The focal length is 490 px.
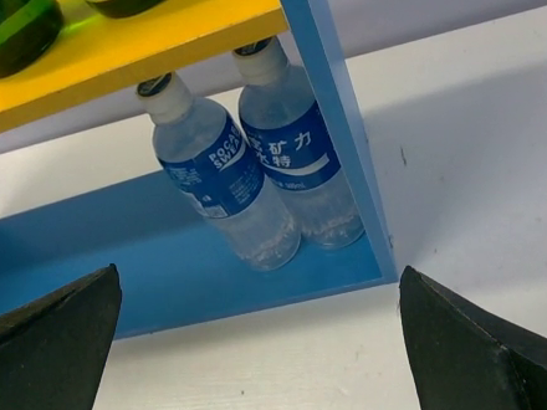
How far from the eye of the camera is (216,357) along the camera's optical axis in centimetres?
43.4

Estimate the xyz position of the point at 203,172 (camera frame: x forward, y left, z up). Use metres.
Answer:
(0.337, 0.048, 0.022)

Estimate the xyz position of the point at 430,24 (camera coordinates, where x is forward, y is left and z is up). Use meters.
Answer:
(0.573, -0.183, 0.211)

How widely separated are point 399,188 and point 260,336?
0.625 ft

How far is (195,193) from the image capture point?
355mm

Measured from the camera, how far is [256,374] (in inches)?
16.21

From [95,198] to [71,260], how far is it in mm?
86

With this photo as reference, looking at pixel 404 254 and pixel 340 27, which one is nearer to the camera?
pixel 404 254

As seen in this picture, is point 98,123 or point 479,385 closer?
point 479,385

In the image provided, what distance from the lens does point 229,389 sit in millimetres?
413

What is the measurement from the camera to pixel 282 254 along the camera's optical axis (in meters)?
0.439

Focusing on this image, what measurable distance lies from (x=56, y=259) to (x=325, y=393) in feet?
1.169

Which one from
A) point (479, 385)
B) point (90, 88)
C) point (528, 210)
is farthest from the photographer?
point (528, 210)

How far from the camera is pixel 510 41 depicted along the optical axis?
0.523 m

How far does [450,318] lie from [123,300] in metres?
0.442

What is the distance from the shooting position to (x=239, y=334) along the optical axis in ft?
1.438

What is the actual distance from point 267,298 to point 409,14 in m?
0.365

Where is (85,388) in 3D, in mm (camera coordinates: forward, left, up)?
(123, 48, -47)

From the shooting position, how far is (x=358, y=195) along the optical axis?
1.036ft

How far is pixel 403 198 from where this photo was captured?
45.9 centimetres

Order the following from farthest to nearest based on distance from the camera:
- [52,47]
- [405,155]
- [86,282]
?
1. [405,155]
2. [52,47]
3. [86,282]

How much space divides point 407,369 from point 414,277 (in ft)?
0.876
